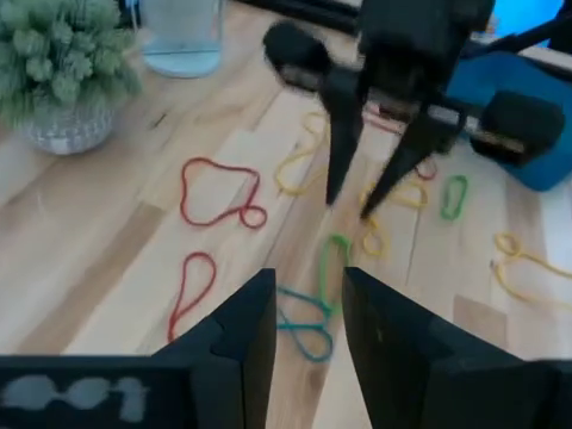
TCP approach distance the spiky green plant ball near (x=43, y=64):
0.220 metres
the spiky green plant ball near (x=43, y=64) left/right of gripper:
left
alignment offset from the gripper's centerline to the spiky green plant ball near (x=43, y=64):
left 0.191 metres, then up 0.066 metres
